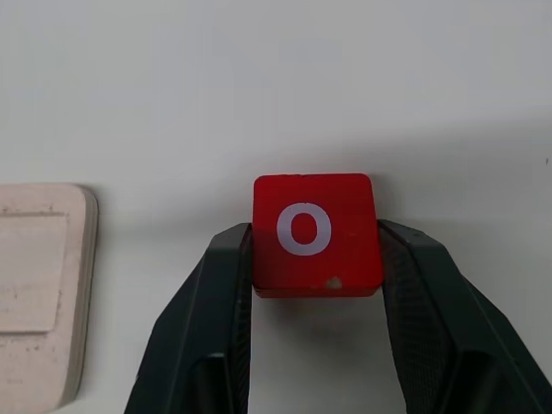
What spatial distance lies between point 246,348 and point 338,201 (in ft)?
0.13

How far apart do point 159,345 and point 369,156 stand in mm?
79

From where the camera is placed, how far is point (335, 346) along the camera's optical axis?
3.95 inches

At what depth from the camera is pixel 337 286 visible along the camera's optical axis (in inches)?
3.45

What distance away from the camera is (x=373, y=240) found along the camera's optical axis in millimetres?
91

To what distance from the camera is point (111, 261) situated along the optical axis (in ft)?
0.36

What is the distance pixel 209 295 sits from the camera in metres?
0.07

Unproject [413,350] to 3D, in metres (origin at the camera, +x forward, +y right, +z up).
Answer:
(0.072, 0.025, -0.026)

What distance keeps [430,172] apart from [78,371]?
0.11m

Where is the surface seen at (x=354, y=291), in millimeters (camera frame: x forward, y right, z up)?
(90, 18, -19)

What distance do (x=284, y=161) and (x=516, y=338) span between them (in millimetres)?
72

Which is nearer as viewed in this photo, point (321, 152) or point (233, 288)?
point (233, 288)

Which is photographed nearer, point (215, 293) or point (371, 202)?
point (215, 293)

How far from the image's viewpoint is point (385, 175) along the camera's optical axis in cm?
11.3

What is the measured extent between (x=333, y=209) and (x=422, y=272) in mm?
29

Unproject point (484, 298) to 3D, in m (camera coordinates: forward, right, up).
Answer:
(0.067, 0.035, -0.016)

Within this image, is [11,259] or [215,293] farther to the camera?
[11,259]

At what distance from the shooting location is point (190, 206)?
0.11m

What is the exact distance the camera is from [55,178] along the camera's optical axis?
0.12 meters

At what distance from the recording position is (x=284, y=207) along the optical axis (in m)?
0.10

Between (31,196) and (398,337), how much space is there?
0.335 feet
